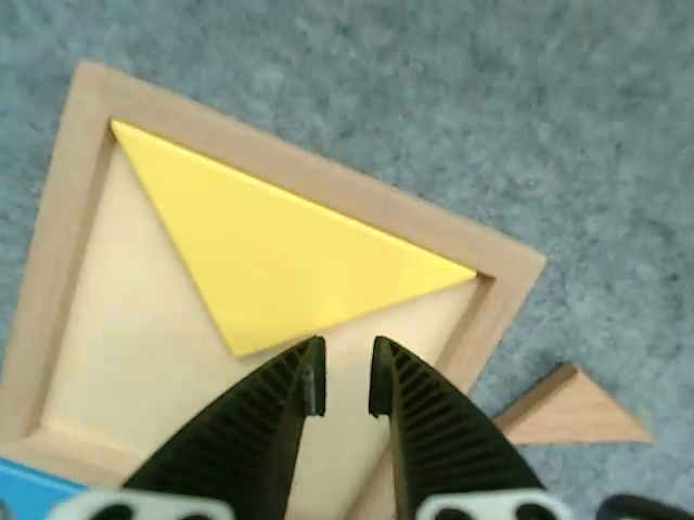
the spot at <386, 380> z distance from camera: 4.4 in
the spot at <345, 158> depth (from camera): 4.9 in
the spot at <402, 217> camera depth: 4.7 in
